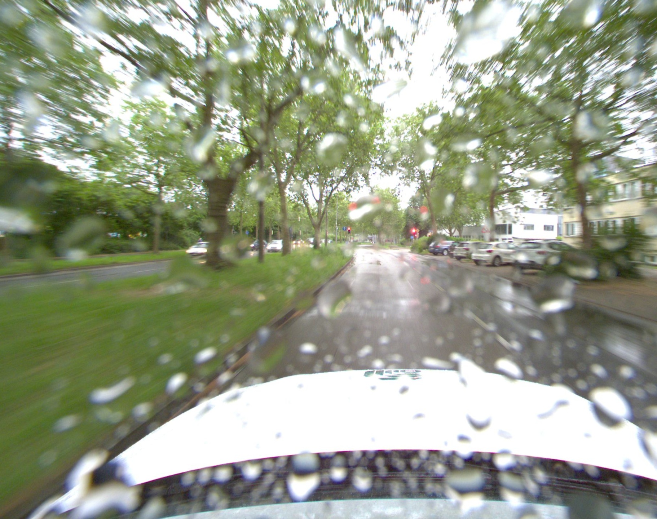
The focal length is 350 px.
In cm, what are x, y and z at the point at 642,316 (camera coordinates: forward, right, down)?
(588, 604, 112)

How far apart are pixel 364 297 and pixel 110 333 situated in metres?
5.39

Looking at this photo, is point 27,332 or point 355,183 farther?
point 355,183

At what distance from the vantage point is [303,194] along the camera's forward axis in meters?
39.7

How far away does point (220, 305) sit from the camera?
6624mm

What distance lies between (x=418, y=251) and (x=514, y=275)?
25.5 m

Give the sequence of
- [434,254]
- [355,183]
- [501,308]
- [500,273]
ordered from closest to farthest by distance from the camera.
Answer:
1. [501,308]
2. [500,273]
3. [434,254]
4. [355,183]

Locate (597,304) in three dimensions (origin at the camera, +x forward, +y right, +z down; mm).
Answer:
(7080, 6110, 1040)

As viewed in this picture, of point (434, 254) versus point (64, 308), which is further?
point (434, 254)

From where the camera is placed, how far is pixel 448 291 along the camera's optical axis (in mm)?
9417

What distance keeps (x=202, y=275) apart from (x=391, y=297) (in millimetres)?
5347

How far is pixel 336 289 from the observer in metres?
10.5

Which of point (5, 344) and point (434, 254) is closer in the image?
point (5, 344)

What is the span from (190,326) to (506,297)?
7029 mm

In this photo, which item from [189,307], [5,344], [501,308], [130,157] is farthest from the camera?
[130,157]

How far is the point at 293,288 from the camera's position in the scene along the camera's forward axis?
844 centimetres

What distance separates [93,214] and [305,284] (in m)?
32.7

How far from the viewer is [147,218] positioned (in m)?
40.2

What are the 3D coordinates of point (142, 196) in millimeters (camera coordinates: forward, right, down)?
(35742, -16761, -5934)

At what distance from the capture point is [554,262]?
1147 centimetres

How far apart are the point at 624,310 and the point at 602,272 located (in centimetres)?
553

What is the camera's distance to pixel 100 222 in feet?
136

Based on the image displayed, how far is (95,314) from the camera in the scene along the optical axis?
5719mm
